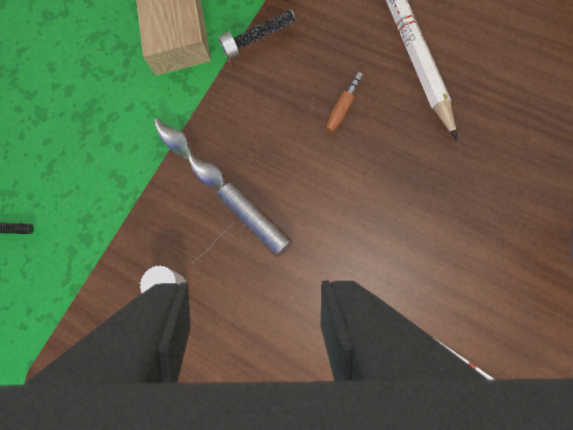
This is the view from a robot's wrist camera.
estimated depth of the bolt at (253, 35)	0.28 metres
the pencil at (423, 62) distance to camera	0.26 metres
camera depth of the block at (172, 34)	0.28 metres
the plug at (343, 105) z distance from camera	0.27 metres
the point at (565, 83) range from camera	0.26 metres
point-to-point distance the block at (172, 34)–the bolt at (253, 35)	0.05 metres
